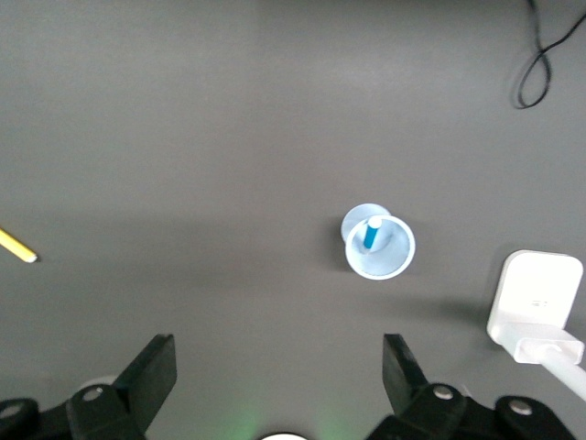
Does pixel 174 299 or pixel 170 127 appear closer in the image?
pixel 170 127

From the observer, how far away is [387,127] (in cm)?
52.3

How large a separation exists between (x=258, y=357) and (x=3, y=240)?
1.496 ft

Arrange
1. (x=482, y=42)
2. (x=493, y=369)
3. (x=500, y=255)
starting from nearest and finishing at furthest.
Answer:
1. (x=482, y=42)
2. (x=500, y=255)
3. (x=493, y=369)

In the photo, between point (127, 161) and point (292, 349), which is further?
point (292, 349)

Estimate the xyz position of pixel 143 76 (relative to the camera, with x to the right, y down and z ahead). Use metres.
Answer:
(-0.219, -0.208, 0.506)

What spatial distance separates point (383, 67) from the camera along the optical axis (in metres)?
0.502

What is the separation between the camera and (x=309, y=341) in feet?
2.027

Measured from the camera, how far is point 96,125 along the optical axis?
20.61 inches

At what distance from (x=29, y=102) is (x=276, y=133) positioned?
36.4 centimetres

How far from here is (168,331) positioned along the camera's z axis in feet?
2.013

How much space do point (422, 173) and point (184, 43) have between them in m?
0.395

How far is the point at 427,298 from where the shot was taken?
0.596 meters

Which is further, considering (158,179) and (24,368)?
(24,368)

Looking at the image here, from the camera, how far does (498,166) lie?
1.764ft

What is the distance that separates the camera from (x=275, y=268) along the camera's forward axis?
582mm

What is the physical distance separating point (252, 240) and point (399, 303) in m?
0.270

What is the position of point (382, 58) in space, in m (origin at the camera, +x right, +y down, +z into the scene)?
(0.123, -0.231, 0.498)

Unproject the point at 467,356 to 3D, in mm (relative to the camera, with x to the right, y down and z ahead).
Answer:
(306, 239, 625)

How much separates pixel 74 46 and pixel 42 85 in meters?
0.076

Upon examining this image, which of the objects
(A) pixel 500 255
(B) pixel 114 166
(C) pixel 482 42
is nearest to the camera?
(C) pixel 482 42

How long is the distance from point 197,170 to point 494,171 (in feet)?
1.496

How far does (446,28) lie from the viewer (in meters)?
0.488
